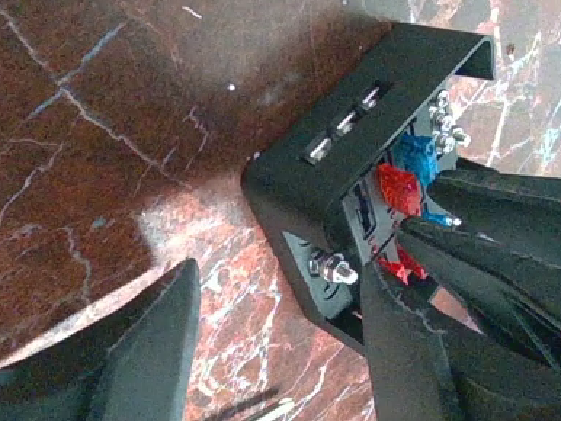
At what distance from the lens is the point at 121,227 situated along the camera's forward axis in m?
0.142

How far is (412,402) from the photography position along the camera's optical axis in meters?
0.092

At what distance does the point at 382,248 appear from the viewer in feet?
0.622

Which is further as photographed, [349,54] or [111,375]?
[349,54]

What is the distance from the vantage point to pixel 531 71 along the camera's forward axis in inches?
11.41

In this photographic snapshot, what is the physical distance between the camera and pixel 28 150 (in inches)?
4.66

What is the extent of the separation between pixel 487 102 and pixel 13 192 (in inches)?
8.54

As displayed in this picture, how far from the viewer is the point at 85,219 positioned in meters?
0.134

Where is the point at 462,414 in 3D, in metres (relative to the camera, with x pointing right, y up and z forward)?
(0.023, -0.026, 0.072)

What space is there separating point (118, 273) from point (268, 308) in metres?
0.066

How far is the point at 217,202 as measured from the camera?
0.163m

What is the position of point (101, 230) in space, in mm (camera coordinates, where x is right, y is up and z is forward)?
(-44, -5, 138)

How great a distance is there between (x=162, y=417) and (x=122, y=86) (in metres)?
0.072

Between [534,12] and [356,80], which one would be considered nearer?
[356,80]

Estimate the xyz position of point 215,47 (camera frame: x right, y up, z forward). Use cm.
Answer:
(-1.6, 4.1, 14.3)

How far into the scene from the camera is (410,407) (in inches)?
3.65

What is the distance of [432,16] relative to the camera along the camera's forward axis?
20.7 centimetres

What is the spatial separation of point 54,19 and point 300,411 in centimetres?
18.6

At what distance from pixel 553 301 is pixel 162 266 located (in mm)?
97

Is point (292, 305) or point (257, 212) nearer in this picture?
point (257, 212)

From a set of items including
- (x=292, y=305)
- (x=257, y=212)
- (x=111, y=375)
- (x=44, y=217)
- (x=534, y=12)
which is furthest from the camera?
(x=534, y=12)

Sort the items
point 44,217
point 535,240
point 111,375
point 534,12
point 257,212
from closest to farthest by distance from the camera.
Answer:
point 111,375 < point 44,217 < point 535,240 < point 257,212 < point 534,12

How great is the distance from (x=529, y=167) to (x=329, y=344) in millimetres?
183
